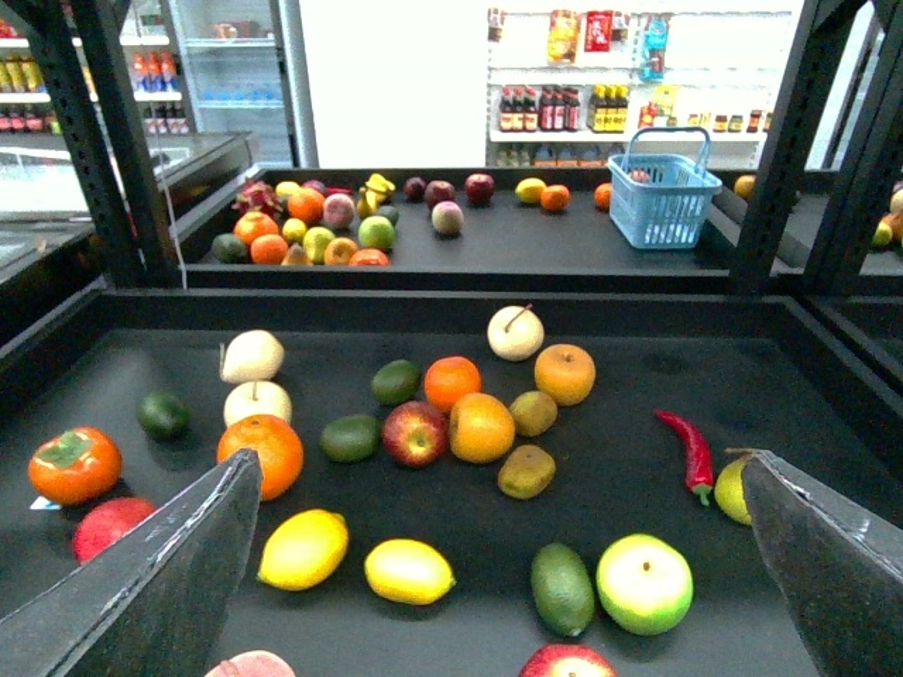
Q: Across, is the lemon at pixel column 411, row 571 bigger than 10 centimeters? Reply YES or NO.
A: NO
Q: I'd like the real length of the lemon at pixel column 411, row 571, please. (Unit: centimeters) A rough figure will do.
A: 9
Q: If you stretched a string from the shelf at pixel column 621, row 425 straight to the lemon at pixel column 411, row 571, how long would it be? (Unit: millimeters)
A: 372
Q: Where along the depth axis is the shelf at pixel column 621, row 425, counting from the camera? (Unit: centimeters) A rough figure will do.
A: 76
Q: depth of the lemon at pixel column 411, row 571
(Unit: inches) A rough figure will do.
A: 21
